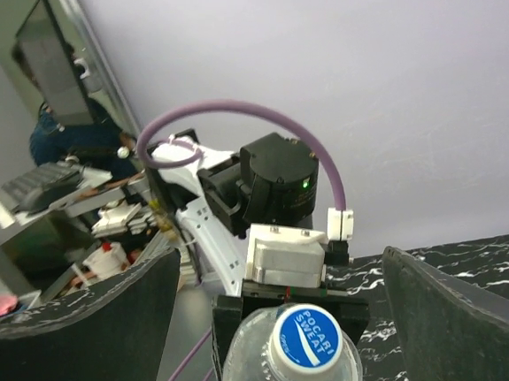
<question>Quick one: fingertip distance to the bottle at (294, 366)?</question>
<answer>~4.4 centimetres</answer>
